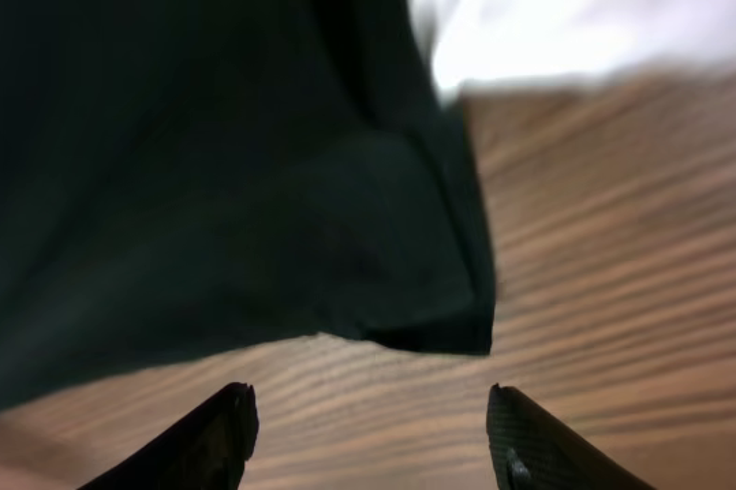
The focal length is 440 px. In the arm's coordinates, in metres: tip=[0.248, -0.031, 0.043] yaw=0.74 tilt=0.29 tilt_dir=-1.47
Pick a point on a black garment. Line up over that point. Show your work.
Black garment: at (209, 201)
Where the gripper would land: (404, 241)
Error right in the picture ~ -0.065 m
Error up in the picture ~ 0.007 m
Picture right, in the arm's axes = (cos(yaw), sin(yaw)) = (cos(0.74), sin(0.74)) = (0.738, 0.674)
Picture up, in the arm's axes = (-sin(yaw), cos(yaw)) = (-0.674, 0.738)
Move = error right * picture right + error up * picture up = -0.065 * (0.738, 0.674) + 0.007 * (-0.674, 0.738) = (-0.053, -0.039) m
Target = tip + move = (0.248, -0.031) + (-0.053, -0.039) = (0.195, -0.070) m
Distance to move = sqrt((-0.053)**2 + (-0.039)**2) = 0.066 m
Lined up before moving (within 0.02 m)? 0.066 >= 0.02, so no
